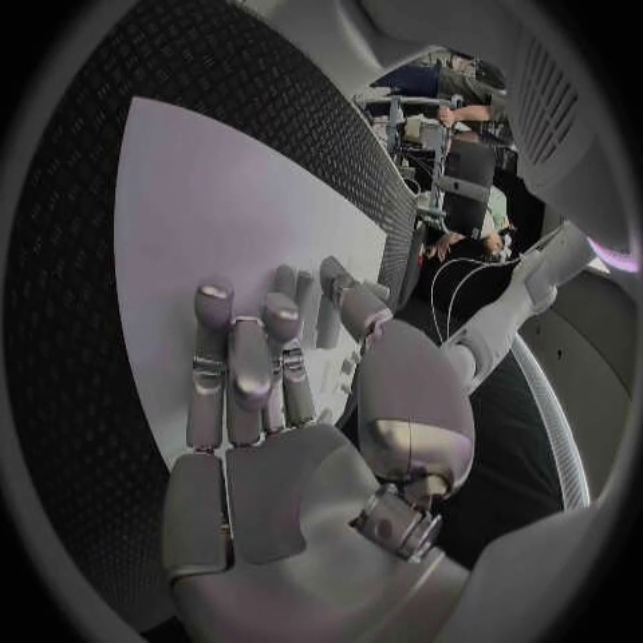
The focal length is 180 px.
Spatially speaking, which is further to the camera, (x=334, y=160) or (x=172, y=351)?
(x=334, y=160)

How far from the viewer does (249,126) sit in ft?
0.26

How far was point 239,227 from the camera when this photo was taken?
9.9 centimetres

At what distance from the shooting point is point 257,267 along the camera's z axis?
0.393ft

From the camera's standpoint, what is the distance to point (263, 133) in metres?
0.09

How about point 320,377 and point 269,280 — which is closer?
point 269,280

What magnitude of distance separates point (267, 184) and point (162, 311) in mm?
90

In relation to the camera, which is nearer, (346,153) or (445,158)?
(346,153)

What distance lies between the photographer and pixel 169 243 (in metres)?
0.07

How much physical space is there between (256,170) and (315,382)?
0.22 metres

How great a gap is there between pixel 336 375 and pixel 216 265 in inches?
10.28

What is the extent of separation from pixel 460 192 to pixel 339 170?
1170 millimetres

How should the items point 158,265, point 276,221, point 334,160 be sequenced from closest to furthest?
point 158,265, point 276,221, point 334,160

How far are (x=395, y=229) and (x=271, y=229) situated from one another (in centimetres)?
37.5

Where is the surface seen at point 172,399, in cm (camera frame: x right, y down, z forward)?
(-9.3, 4.1, 8.9)

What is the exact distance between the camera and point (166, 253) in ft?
0.23

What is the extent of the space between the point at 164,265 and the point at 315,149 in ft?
0.44

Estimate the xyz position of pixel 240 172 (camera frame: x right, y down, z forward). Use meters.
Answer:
(-0.045, -0.071, 0.088)

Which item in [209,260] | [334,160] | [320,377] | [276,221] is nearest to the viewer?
[209,260]

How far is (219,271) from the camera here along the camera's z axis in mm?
97

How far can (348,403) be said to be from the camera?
1.641 feet

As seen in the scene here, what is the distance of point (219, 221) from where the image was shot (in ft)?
0.29

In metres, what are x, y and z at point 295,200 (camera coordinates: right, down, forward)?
(-0.017, -0.075, 0.128)
